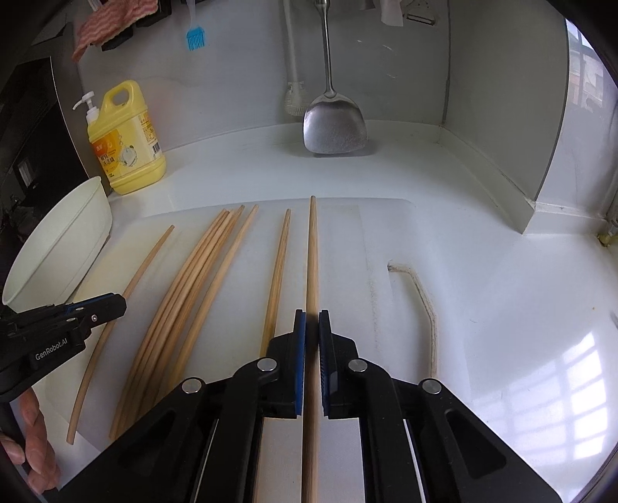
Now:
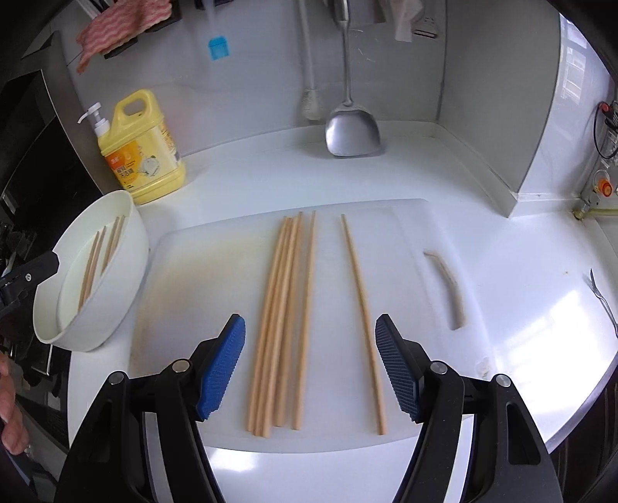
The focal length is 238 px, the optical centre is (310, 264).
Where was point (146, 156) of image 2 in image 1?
[125, 146]
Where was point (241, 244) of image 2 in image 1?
[174, 236]
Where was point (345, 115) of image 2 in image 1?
[326, 107]
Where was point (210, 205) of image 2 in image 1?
[172, 198]
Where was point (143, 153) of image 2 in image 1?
[122, 142]
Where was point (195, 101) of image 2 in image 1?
[180, 95]
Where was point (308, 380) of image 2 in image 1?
hidden
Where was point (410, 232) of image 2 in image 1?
[375, 237]
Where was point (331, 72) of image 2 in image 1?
[318, 64]
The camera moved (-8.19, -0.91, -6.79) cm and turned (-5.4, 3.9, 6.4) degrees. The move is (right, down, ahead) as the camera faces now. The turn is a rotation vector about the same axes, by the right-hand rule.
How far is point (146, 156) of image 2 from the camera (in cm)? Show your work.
Match in image 1: (125, 146)
Lens distortion: too large to triangulate
Depth by eye ~ 31.7 cm
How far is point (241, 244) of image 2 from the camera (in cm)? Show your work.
Match in image 1: (174, 236)
Lens distortion: too large to triangulate
Depth by eye ~ 28.1 cm
